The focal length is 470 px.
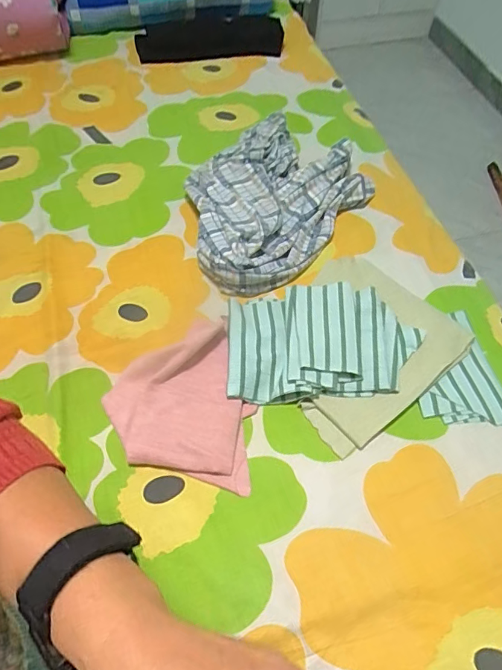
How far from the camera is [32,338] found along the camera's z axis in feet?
2.443

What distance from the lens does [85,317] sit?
767mm

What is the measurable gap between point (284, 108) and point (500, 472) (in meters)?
0.832

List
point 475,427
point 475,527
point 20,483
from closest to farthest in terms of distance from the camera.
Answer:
point 20,483, point 475,527, point 475,427

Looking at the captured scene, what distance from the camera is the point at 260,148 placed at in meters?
0.927

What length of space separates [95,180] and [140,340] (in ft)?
1.339

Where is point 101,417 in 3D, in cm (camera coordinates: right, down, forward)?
(-21.2, 11.7, 65.7)

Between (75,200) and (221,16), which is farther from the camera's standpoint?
(221,16)

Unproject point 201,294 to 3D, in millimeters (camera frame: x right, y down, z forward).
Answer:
(-85, -69, 798)

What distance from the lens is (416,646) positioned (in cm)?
52.8

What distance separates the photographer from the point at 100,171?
0.970 meters

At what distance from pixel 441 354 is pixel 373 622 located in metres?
0.370

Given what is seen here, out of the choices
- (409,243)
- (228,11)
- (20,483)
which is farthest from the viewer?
(228,11)

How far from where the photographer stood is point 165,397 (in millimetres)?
656

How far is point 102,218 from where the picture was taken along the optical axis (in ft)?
2.965

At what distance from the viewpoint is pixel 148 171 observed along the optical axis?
3.176ft

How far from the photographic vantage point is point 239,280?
2.491 ft

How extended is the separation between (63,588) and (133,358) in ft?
1.670

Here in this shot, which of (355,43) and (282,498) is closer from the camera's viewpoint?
(282,498)

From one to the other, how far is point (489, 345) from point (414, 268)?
184mm

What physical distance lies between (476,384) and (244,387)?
34.1 cm

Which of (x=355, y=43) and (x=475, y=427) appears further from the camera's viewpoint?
(x=355, y=43)

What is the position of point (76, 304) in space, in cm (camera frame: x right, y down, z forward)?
(-29.2, -5.1, 78.0)
